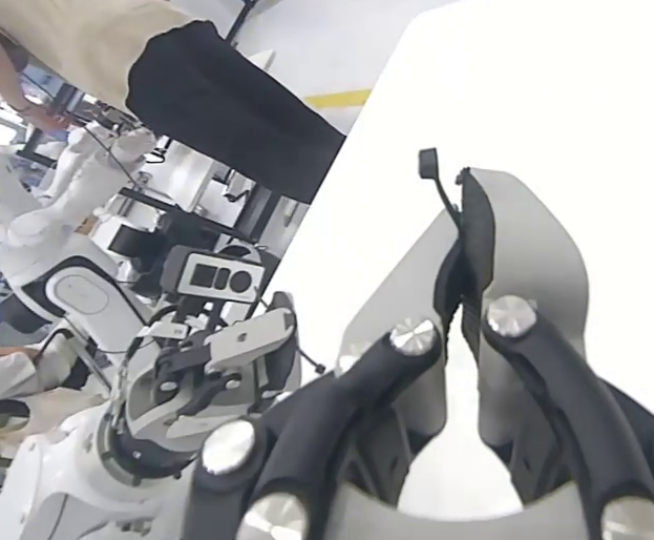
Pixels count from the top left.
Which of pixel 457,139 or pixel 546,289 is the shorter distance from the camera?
Pixel 546,289.

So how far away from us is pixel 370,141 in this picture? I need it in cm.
About 67.6 cm.

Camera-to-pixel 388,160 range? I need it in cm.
About 61.1 cm.

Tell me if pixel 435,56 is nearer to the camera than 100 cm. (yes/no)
Yes.

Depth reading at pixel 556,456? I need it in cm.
About 7.0 cm.

